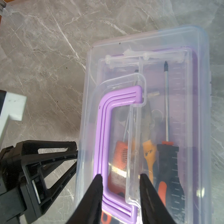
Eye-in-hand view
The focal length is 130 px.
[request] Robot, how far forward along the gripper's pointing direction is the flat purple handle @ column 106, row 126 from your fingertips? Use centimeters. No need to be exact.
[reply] 6 centimeters or so.
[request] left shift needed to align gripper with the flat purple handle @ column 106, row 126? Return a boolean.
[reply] True
